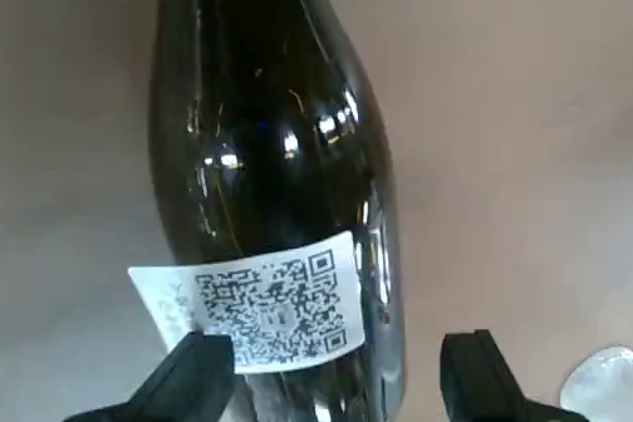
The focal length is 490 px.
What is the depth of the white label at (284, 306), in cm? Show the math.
Physical size ≈ 6.9 cm
Endpoints: (157, 327), (359, 294)
Apparent size = √((359 - 157)² + (327 - 294)²) = 205 px
Depth = focal length × physical size / apparent size = 490 × 6.9 / 205 = 16.5 cm
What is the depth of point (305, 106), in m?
0.148
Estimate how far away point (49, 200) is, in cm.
19.0
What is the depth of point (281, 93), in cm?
14.5
